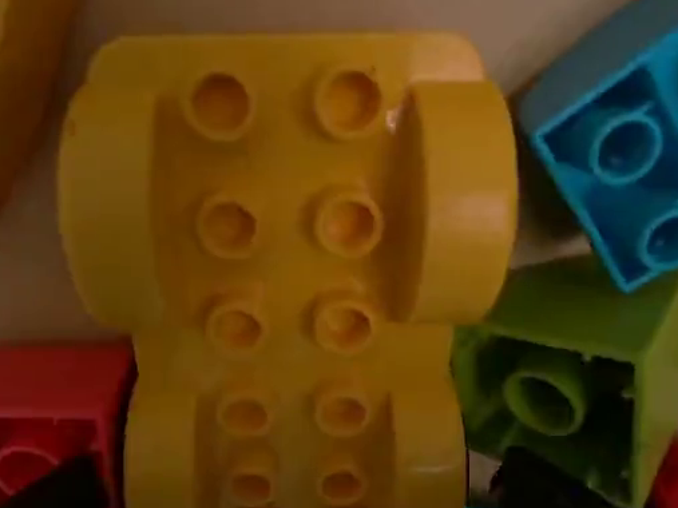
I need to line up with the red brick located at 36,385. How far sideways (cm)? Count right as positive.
-4.5
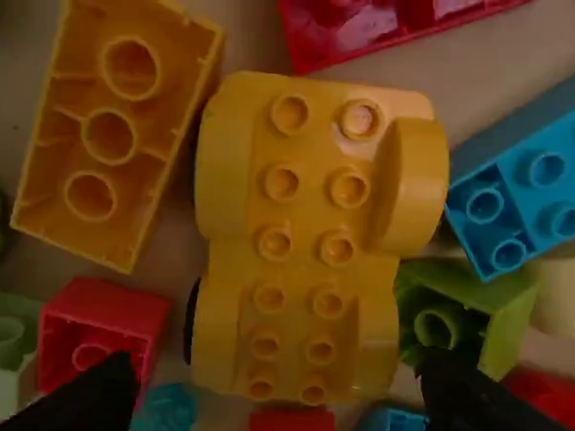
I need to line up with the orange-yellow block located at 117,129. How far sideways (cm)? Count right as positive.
-4.0
